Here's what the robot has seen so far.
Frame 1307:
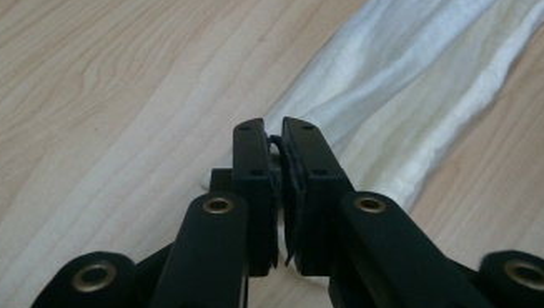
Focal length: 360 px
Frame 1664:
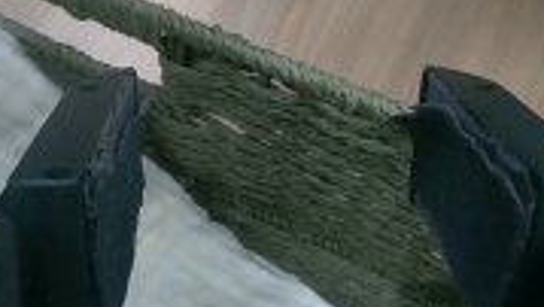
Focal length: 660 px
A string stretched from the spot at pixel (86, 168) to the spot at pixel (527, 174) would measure 2.1 inches.
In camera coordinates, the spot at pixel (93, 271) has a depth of 3.1 inches.
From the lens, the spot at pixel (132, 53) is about 12.5 inches away.
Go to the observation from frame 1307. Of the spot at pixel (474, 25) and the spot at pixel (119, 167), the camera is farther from the spot at pixel (474, 25).
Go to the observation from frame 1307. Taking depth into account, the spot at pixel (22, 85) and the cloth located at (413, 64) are 7.9 inches apart.
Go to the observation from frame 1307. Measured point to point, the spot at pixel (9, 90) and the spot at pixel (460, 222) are 8.6 inches apart.
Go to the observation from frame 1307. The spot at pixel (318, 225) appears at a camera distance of 3.3 inches.
